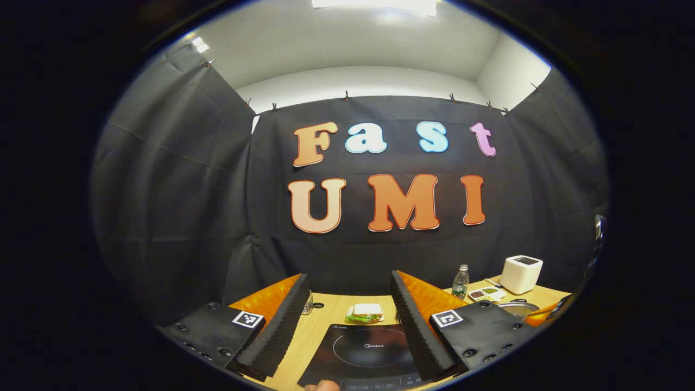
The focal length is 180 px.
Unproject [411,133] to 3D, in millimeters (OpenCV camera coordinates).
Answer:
(353, -390, 838)

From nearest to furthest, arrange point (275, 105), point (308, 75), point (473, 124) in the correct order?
point (473, 124) → point (275, 105) → point (308, 75)

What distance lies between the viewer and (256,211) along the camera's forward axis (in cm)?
87.1

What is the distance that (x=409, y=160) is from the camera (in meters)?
0.814

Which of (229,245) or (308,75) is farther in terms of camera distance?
(308,75)

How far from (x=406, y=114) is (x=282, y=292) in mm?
1066

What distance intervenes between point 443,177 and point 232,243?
3.620 feet

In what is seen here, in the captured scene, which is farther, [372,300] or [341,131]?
[341,131]

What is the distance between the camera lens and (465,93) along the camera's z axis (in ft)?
3.302

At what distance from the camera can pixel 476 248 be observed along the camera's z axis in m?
0.628

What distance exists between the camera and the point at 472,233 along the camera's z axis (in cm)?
65.2

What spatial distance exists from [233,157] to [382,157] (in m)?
0.820

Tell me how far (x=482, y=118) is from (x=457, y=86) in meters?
0.683

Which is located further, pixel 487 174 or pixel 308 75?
pixel 308 75

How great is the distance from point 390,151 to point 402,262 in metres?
0.626

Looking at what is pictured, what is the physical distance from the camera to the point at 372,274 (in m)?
0.762

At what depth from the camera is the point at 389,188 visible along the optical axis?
0.813 meters

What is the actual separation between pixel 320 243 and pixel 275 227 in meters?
0.289

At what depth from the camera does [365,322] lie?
46.5 centimetres

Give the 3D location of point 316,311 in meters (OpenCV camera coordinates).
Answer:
(-0.126, 0.538, 0.563)

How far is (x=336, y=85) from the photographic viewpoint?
1210 millimetres

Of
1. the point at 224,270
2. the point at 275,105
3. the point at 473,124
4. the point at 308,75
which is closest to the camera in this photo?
the point at 224,270

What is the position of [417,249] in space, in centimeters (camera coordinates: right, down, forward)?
(32.7, 27.8, 72.5)
